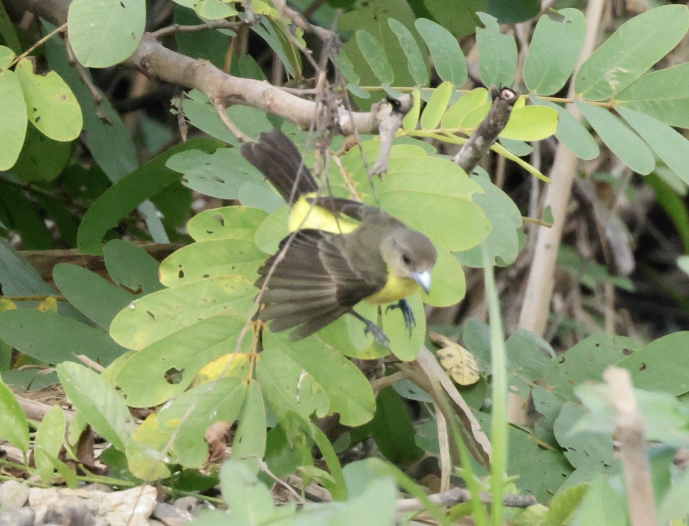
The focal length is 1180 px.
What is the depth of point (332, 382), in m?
0.64
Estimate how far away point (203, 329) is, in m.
0.62
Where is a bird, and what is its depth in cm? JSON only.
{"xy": [332, 252], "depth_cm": 67.0}
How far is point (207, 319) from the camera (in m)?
0.62
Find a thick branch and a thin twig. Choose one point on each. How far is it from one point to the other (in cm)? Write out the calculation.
Thick branch: at (487, 129), depth ≈ 58.8 cm
Thin twig: at (460, 498), depth ≈ 54.9 cm
Gap in the image plane ≈ 17.7 cm
Depth gap = 58.8 - 54.9 = 3.9 cm
Total distance = sqrt(gap in the image plane^2 + depth gap^2) = sqrt(17.7^2 + 3.9^2) = 18.1 cm
